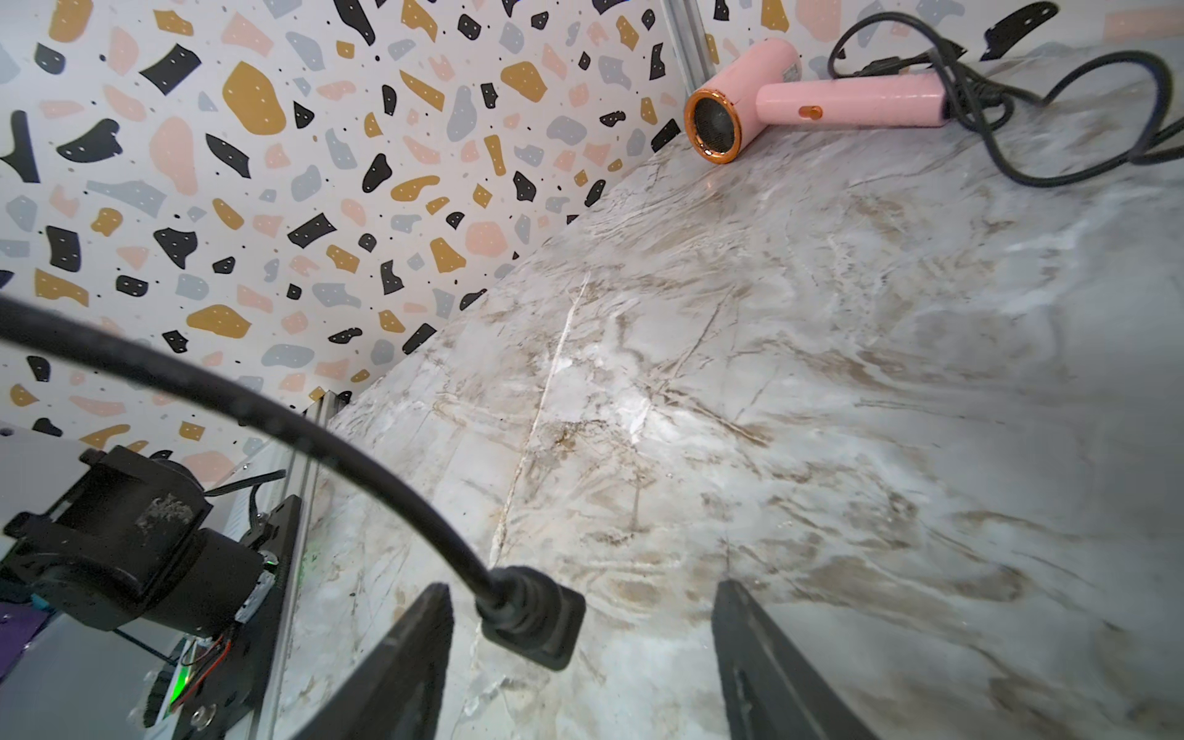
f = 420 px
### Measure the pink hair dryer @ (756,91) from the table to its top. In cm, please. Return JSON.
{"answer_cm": 6.6}

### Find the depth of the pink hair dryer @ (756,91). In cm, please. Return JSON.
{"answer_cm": 41.7}

